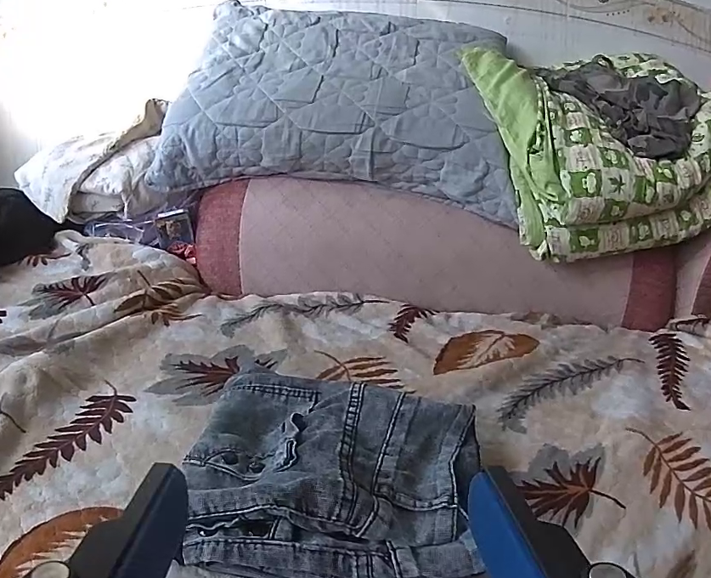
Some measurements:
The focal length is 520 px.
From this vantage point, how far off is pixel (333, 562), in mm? 313 mm
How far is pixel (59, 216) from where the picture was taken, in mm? 820 mm
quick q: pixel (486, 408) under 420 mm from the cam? no
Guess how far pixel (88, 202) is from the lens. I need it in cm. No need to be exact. 83 cm
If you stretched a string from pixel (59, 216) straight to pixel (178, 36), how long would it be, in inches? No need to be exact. 18 in
